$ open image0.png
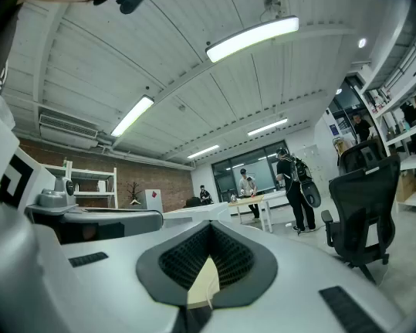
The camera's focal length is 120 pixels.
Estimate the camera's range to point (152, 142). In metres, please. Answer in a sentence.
The estimated depth of point (152, 142) from the camera is 3.44 m.
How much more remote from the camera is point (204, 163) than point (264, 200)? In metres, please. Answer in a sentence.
The additional distance from the camera to point (204, 163), beyond point (264, 200), is 3.23 m.
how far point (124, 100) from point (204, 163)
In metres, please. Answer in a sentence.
Measured point to point, point (124, 100) and point (204, 163) are 4.17 m apart.
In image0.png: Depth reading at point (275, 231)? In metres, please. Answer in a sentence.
The camera sees point (275, 231) at a depth of 2.16 m.
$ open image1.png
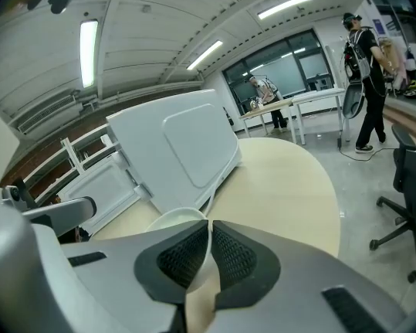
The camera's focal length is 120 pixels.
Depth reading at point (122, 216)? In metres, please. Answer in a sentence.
Looking through the camera, point (122, 216) is about 0.46 m away.
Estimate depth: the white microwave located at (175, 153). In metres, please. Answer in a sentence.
The z-distance from the camera to the white microwave located at (175, 153) is 0.23 m.
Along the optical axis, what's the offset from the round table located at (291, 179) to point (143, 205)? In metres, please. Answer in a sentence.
Measured from the camera, point (143, 205) sits behind the round table located at (291, 179) by 0.23 m.
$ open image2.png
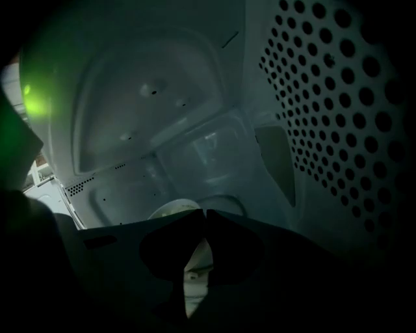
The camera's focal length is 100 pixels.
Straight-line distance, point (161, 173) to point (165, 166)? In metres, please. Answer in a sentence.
Going straight from point (161, 173) to point (165, 166) covers 0.03 m.
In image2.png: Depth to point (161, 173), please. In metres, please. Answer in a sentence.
Along the camera's viewing axis, point (161, 173) is 0.34 m out.
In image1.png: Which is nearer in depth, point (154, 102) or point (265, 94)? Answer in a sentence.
Comparing point (154, 102) and point (265, 94), the smaller distance from the camera belongs to point (154, 102).
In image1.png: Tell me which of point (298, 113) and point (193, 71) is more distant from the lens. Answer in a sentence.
For point (298, 113) versus point (193, 71), the deeper object is point (193, 71).
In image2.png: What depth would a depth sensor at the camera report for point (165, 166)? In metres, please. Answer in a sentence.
In camera coordinates, point (165, 166) has a depth of 0.34 m.
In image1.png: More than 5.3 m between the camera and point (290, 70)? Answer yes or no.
no
